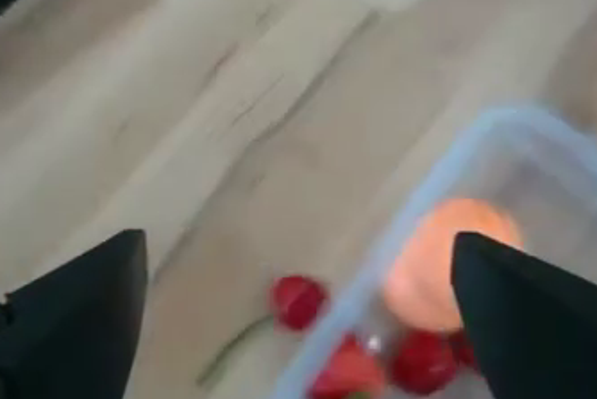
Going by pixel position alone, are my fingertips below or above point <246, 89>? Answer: below
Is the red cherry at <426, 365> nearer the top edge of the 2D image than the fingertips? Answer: no
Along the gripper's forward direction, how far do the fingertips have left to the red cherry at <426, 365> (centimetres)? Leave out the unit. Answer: 11.1
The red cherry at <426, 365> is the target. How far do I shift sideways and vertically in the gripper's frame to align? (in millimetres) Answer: 67 to the right, 119 down
